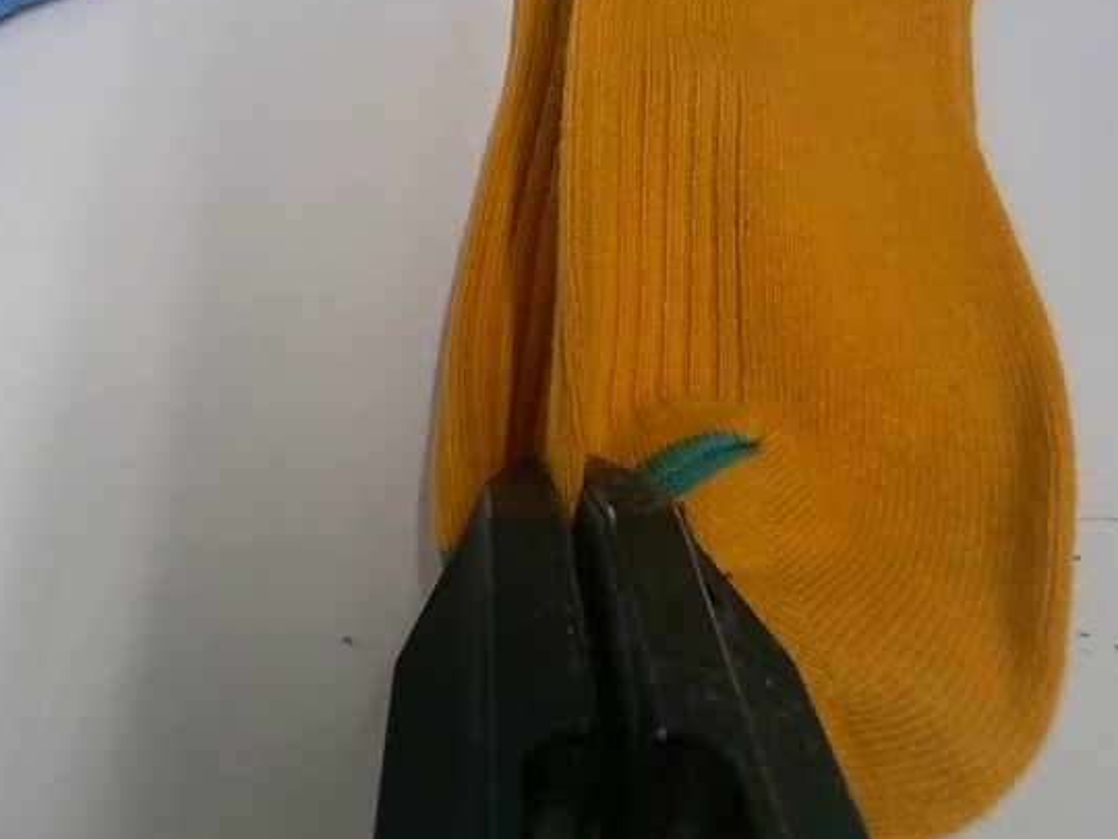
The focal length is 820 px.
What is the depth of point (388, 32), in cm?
13.8
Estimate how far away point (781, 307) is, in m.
0.115
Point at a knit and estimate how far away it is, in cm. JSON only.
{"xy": [800, 324], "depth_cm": 11.4}
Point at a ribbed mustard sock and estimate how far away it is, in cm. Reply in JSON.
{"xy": [495, 365], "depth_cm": 11.0}
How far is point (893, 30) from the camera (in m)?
0.140
